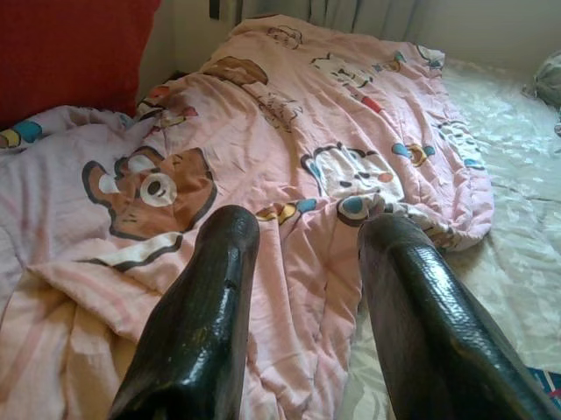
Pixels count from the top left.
1. If you measured straight from pixel column 168, row 216 to pixel column 251, row 64 with a ruler, what would you get?
[A] 23 inches
[B] 14 inches
[C] 8 inches
[D] 5 inches
A
2. If you measured straight from pixel column 284, row 118 to pixel column 45, row 284 with a ruler, what would you get?
[A] 30 inches
[B] 13 inches
[C] 20 inches
C
3. If you measured straight from pixel column 401, row 277 to pixel column 315, row 50 with a ruler, what would you get?
[A] 183 inches
[B] 21 inches
[C] 44 inches
[D] 90 inches
C
4. By what amount is pixel column 284, row 118 deeper than pixel column 107, row 47?
[A] 1 inch
[B] 5 inches
[C] 4 inches
[D] 2 inches
B
5. Can you tell how far pixel column 168, row 216 is from the camera?
[A] 12 inches
[B] 19 inches
B
6. Which of the two, pixel column 251, row 64 or pixel column 401, row 277, is further from the camera?
[A] pixel column 401, row 277
[B] pixel column 251, row 64
B
7. Is the separation between pixel column 45, row 284 and the camera under 20 inches?
[A] No
[B] Yes
B
8. Quick one: depth of pixel column 315, row 50?
[A] 59 inches
[B] 42 inches
B
